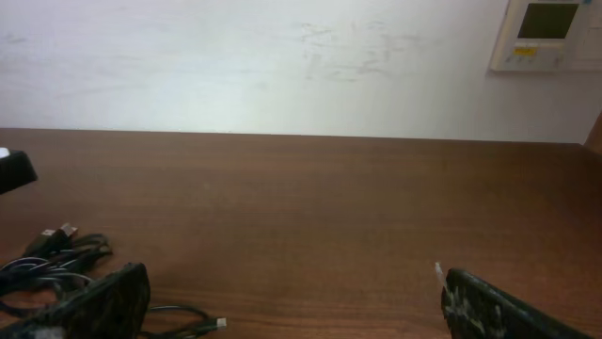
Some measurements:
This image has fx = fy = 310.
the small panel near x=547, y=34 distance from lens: 51.8 cm.
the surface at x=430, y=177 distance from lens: 49.2 cm.
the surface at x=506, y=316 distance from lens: 6.7 cm.
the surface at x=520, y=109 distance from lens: 59.3 cm.
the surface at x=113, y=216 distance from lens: 39.2 cm.
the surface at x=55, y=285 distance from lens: 29.2 cm.
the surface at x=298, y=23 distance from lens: 53.3 cm.
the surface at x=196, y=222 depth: 38.4 cm.
